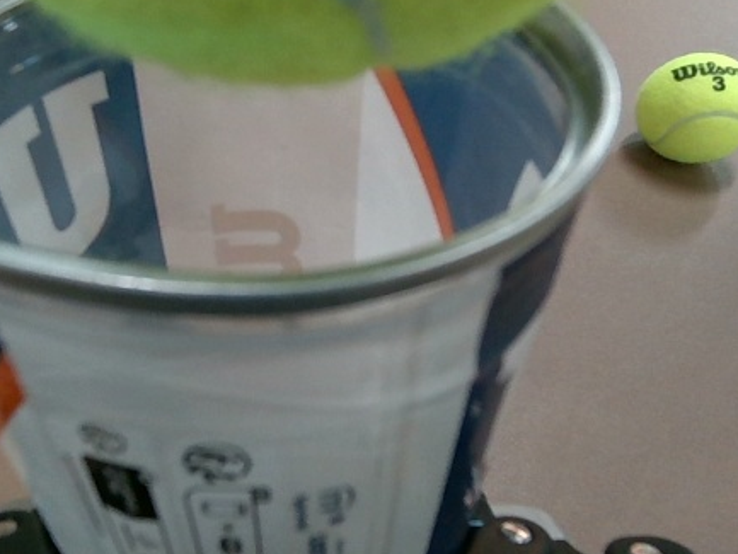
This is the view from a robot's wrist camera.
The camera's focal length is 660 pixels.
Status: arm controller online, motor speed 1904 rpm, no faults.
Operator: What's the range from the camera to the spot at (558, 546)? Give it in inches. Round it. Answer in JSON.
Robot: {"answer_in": 4}
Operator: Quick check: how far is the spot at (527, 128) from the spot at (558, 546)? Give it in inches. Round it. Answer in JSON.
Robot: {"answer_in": 3}
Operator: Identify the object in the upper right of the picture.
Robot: a yellow-green tennis ball
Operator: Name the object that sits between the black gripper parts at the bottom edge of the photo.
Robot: a tennis ball can
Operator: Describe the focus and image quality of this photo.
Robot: The image is soft and somewhat grainy, with the nearest parts blurred.
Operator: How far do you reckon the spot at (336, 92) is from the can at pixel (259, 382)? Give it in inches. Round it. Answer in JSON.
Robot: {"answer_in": 3}
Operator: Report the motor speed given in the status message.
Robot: 1904 rpm
